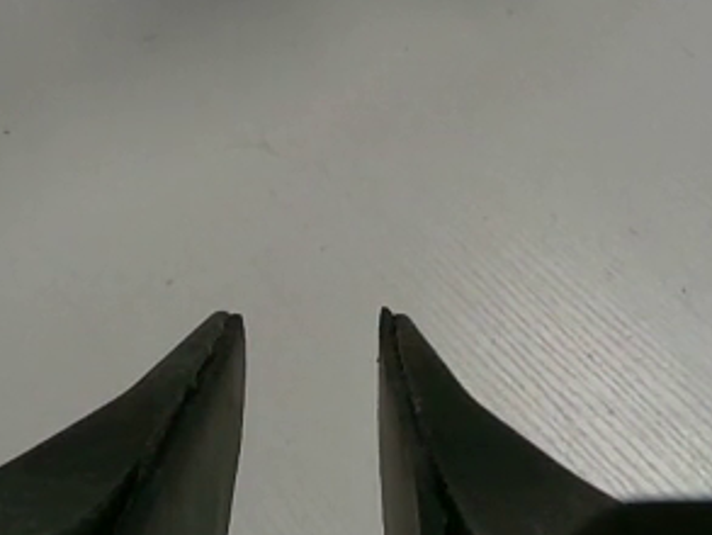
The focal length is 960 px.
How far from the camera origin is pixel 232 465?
140 millimetres

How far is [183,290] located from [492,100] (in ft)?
0.54

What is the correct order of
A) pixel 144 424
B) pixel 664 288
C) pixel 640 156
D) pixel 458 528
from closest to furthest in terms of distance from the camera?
pixel 458 528
pixel 144 424
pixel 664 288
pixel 640 156

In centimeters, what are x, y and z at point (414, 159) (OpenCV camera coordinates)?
(2.6, -4.9, 43.2)

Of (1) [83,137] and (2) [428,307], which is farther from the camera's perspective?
(1) [83,137]

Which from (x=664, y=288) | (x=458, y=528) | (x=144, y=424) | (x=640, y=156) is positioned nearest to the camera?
(x=458, y=528)

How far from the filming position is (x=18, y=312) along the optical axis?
441 millimetres

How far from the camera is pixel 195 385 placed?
11.0 cm

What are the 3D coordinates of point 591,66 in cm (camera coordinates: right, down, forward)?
(10.8, -9.2, 43.3)

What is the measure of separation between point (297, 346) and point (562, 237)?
12.1cm

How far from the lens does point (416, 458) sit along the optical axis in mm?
93

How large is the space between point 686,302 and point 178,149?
24.3cm

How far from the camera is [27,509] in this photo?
7.5 centimetres

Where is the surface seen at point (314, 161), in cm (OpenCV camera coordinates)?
(-1.9, -4.9, 44.2)

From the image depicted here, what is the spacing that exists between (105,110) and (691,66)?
0.930 feet

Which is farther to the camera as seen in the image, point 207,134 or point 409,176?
point 207,134

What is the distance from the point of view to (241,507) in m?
0.38

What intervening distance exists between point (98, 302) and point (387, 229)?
136 millimetres

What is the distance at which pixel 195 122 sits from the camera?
0.47 metres

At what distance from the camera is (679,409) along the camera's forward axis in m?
0.36

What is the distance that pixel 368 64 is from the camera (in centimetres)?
45.9

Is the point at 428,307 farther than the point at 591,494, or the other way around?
the point at 428,307

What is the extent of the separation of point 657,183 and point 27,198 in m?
0.30
